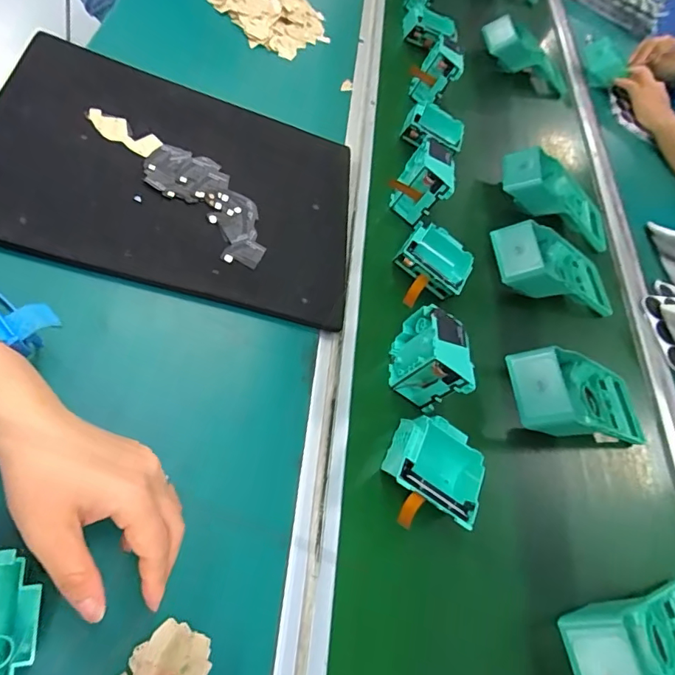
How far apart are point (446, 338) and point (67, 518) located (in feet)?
1.001

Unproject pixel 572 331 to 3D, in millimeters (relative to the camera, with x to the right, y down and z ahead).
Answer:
(286, -8, 616)

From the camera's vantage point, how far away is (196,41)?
2.867ft

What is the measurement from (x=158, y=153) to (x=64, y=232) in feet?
0.411

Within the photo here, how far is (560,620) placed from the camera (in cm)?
40.9

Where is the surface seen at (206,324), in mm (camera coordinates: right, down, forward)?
(-113, -12, 402)

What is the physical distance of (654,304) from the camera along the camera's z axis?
703 mm

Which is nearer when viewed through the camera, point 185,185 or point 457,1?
point 185,185

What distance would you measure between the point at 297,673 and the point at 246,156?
0.443m

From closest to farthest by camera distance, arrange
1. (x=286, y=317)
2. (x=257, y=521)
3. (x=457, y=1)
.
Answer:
(x=257, y=521) → (x=286, y=317) → (x=457, y=1)

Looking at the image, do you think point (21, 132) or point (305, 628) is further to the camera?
point (21, 132)

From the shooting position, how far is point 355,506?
0.424 m

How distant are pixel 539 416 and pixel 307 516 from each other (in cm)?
25.2

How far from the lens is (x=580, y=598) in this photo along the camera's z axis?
45.8cm

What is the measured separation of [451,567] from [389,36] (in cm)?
81.8

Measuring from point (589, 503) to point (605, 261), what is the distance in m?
0.370

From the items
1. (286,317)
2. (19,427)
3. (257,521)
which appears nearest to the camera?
(19,427)

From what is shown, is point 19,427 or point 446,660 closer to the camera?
point 19,427

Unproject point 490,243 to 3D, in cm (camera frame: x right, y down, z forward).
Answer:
(18.5, -11.6, 60.3)

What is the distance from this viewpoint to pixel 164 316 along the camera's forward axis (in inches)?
15.36

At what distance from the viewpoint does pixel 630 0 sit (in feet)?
4.103

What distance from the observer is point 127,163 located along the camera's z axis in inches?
16.66

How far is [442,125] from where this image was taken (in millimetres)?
642
